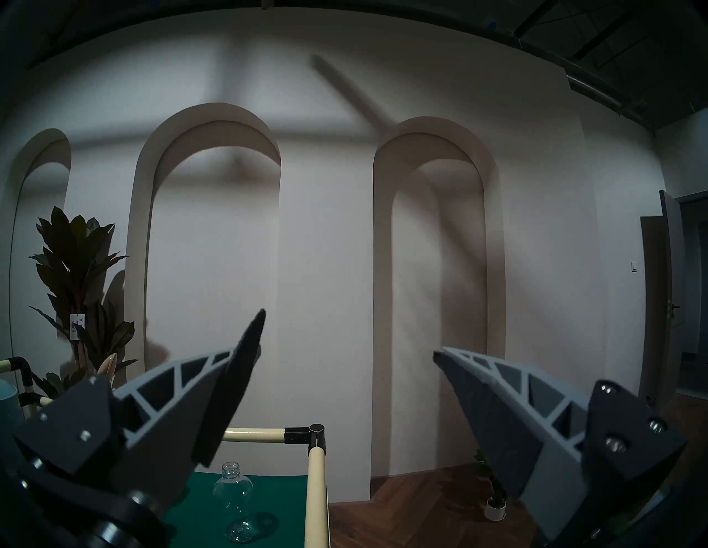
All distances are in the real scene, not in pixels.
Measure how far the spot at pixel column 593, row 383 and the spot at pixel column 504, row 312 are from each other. About 95 centimeters.
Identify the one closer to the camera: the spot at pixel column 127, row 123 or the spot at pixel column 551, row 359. The spot at pixel column 127, row 123.
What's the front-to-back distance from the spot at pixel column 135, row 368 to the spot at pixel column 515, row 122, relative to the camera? About 31 centimeters.
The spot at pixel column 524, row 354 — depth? About 151 centimeters.
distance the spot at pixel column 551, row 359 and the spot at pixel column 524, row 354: About 23 centimeters.
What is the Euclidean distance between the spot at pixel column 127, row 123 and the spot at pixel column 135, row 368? About 138 centimeters.
